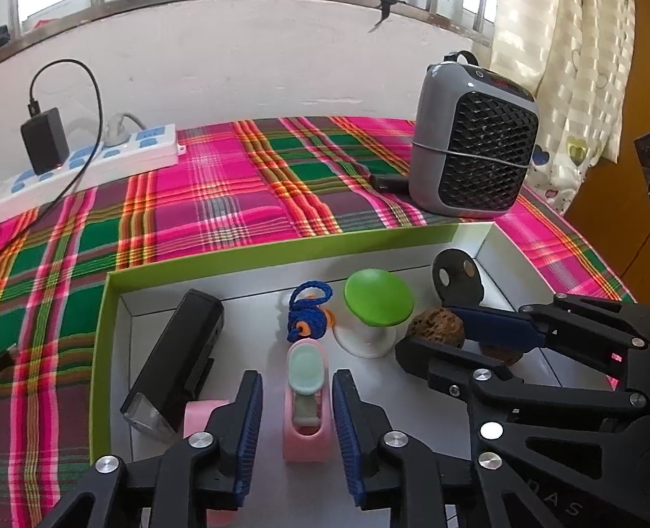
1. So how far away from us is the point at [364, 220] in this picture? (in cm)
23.4 centimetres
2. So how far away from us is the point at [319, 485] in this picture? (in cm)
10.1 centimetres
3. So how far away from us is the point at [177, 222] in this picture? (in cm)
20.9 centimetres
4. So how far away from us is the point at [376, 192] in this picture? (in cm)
27.2 centimetres
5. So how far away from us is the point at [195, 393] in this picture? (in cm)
11.0 centimetres
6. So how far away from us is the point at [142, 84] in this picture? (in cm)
34.0 centimetres
